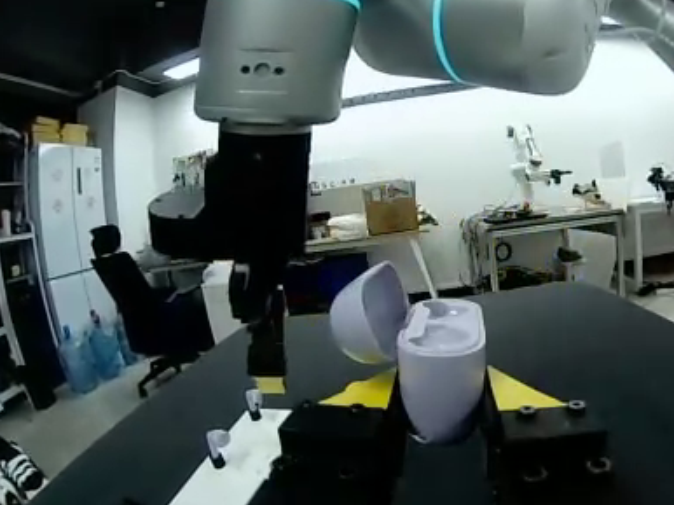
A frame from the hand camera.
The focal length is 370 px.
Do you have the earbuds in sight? Yes
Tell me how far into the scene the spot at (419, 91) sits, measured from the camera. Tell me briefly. Depth: 2.92 m.
